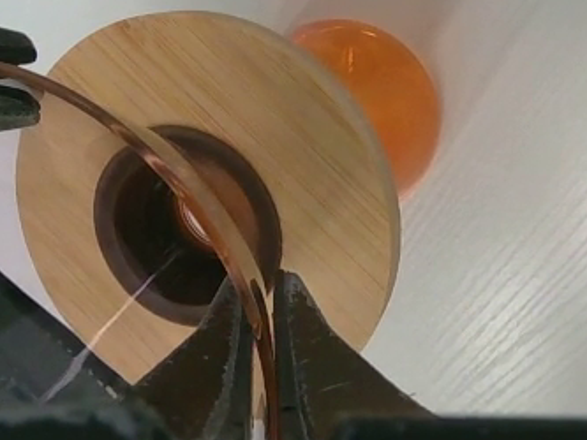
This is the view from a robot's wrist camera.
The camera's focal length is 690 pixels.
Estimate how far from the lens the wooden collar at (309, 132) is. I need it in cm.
Approx. 17.9 cm
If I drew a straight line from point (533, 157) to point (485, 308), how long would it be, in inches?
Approx. 3.0 in
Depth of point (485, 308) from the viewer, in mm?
Approx. 326 mm
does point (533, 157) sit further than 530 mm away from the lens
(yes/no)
No
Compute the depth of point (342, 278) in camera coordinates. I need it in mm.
Approx. 188 mm
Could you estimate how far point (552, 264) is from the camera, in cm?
Approx. 30.9 cm
